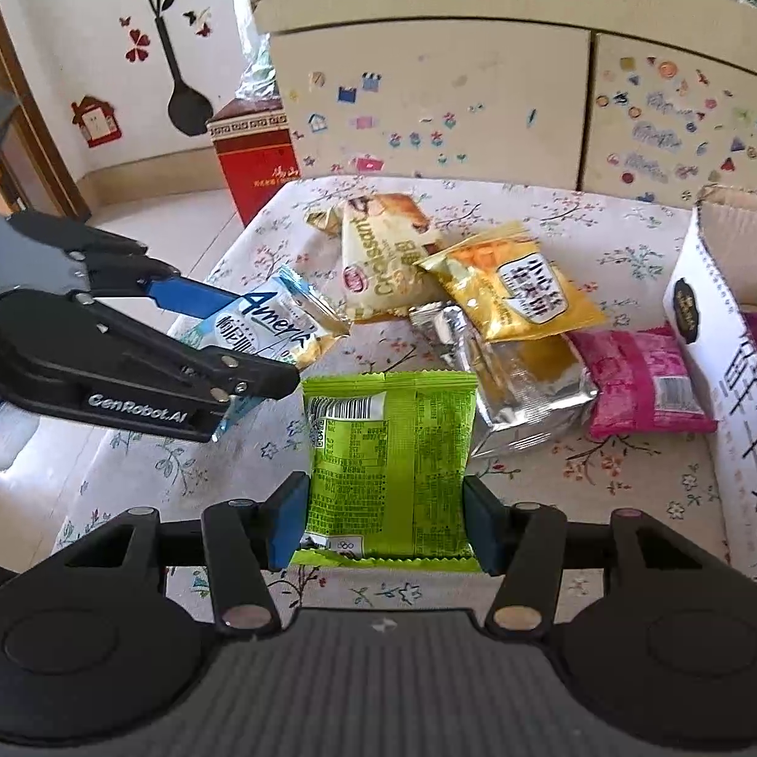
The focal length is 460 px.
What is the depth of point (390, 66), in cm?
31.2
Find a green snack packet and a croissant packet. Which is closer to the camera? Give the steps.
Green snack packet: pixel (392, 462), depth ≈ 14.6 cm
Croissant packet: pixel (385, 259), depth ≈ 24.4 cm
Depths: 14.6 < 24.4
Answer: green snack packet
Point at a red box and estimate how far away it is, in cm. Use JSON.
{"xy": [256, 167], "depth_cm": 62.0}
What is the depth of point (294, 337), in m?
0.22
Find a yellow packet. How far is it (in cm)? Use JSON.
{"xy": [515, 290], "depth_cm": 21.3}
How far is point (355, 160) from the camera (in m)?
0.40
